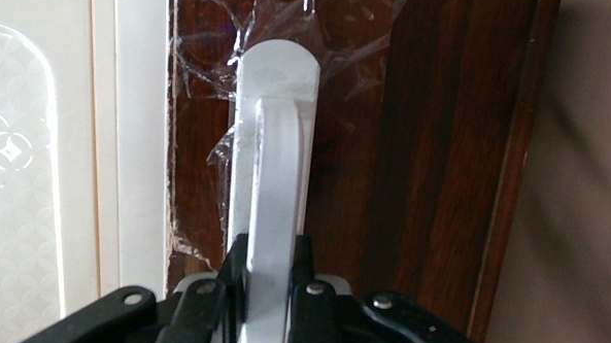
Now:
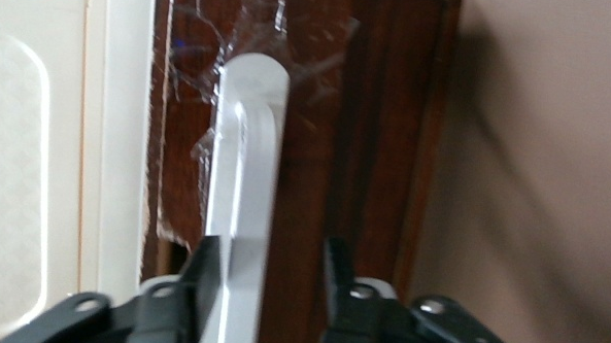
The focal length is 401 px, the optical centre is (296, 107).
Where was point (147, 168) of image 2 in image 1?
[168, 178]
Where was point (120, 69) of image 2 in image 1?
[133, 64]
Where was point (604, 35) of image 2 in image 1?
out of view
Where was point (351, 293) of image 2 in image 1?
on the gripper
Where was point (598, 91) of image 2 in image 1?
out of view
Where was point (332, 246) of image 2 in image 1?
on the gripper
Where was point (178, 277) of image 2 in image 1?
on the gripper
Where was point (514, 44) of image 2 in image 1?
out of view
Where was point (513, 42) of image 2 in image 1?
out of view
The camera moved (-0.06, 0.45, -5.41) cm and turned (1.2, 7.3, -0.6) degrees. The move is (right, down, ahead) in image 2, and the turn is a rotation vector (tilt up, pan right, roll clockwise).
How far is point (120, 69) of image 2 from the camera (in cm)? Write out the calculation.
Match in image 1: (133, 64)
Lens distortion: small
Corrected for the turn = (133, 64) rotated by (-1.2, -7.3, 0.6) degrees = (71, 68)
Parallax in x = 71 - 120 = -49 px
Pixels from centre = 71 - 296 = -225 px
Depth = (focal length * move right - pixels from centre * move ahead) / parallax = (401 * (-0.06) - (-225) * (-5.41)) / (-49) = (-24.06 - 1217.25) / (-49) = -1241.31 / (-49) = 25.3 cm
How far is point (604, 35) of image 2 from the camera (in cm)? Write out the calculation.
Match in image 1: out of view, so can't triangulate
Estimated depth ~ 17.8 cm
